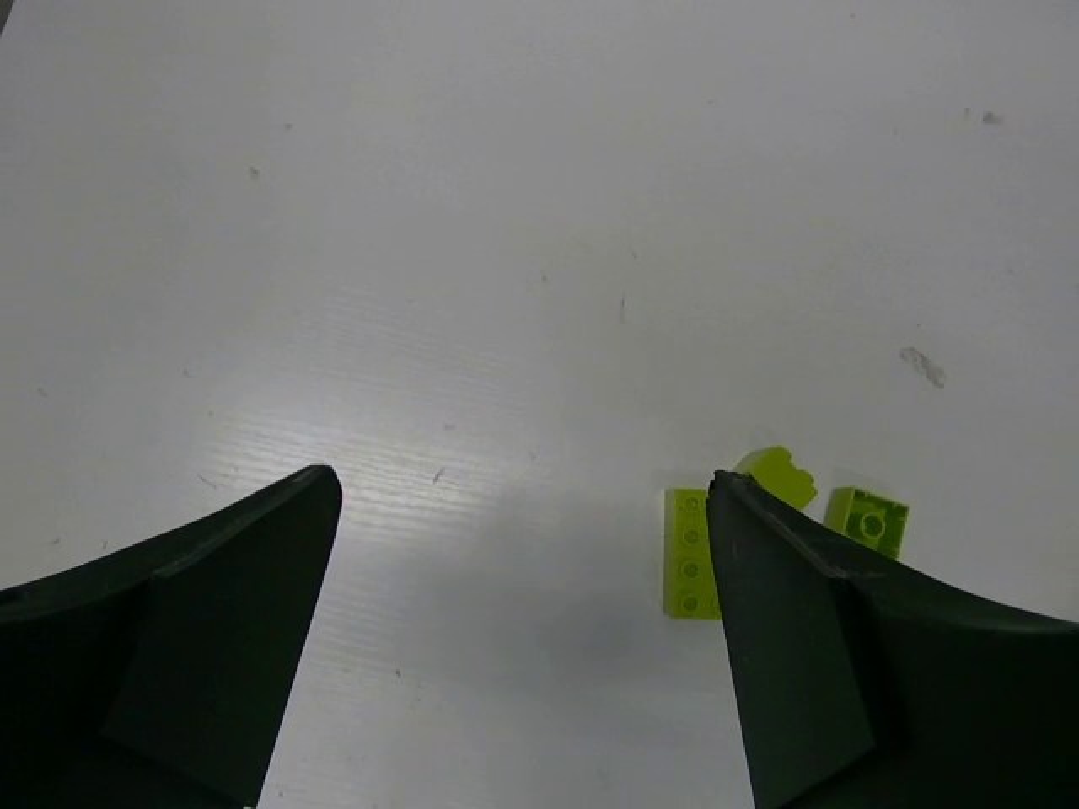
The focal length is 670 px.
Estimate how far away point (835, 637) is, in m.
0.079
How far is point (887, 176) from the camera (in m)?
0.389
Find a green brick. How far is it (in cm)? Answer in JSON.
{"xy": [864, 514], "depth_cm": 33.4}
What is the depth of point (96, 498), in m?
0.327
